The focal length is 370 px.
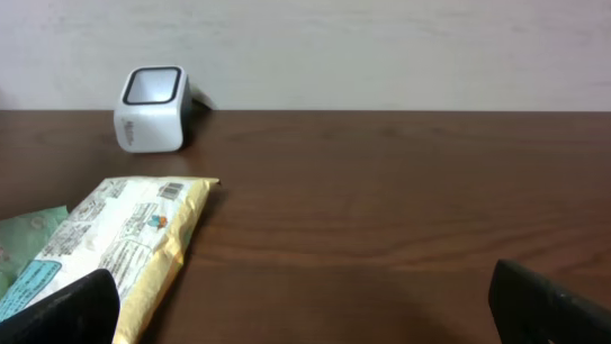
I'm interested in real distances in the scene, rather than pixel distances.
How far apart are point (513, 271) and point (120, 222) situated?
306mm

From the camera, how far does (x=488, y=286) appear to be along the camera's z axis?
0.295m

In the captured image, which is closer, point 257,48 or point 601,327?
point 601,327

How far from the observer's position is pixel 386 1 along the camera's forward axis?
501 mm

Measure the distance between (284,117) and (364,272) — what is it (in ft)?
1.072

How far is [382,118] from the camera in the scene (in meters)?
0.568

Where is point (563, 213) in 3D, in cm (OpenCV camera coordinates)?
(25.8, 4.1, 36.9)

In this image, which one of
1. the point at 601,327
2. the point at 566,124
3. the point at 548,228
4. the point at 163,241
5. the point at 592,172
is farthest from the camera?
the point at 566,124

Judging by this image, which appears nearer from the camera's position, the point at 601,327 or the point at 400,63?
the point at 601,327

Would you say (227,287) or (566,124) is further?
(566,124)

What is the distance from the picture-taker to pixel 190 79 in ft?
1.894

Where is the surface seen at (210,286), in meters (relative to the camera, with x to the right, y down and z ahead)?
(-0.078, 0.094, 0.299)

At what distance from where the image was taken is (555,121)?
0.544 meters

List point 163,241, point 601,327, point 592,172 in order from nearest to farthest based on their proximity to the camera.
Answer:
point 601,327 < point 163,241 < point 592,172

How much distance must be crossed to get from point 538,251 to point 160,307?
323mm

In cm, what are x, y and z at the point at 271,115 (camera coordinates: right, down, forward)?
(-5.5, -9.1, 58.5)

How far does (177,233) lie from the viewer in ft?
1.022

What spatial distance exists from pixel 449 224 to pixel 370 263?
0.320 ft

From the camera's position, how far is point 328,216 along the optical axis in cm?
37.2

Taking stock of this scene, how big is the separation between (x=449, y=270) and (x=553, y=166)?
23.8 cm

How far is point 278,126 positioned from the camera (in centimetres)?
55.2

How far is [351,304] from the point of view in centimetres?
28.3

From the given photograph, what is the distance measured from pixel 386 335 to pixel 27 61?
0.666 metres
